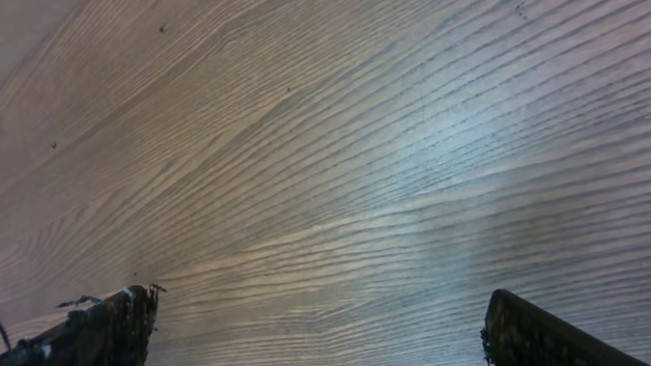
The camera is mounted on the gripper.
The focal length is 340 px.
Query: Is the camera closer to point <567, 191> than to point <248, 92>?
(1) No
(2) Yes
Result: (2) Yes
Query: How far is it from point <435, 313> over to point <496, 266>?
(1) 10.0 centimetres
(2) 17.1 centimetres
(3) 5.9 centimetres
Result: (3) 5.9 centimetres
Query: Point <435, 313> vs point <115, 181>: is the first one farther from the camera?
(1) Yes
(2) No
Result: (2) No
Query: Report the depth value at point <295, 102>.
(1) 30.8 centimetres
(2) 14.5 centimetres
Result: (1) 30.8 centimetres
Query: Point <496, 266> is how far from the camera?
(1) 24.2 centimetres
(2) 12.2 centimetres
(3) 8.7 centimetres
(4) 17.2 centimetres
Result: (1) 24.2 centimetres
